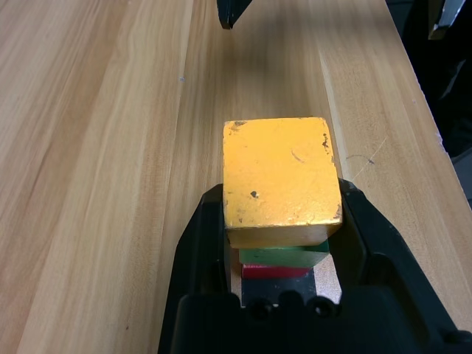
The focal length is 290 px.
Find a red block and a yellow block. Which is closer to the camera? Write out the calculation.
Red block: pixel (251, 271), depth ≈ 16.3 cm
Yellow block: pixel (282, 195), depth ≈ 10.3 cm
Compare the depths: 10.3 < 16.3
Closer: yellow block
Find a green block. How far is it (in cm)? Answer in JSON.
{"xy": [302, 256], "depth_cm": 13.1}
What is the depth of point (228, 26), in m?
0.133
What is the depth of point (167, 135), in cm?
24.4
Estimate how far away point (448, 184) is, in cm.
23.3
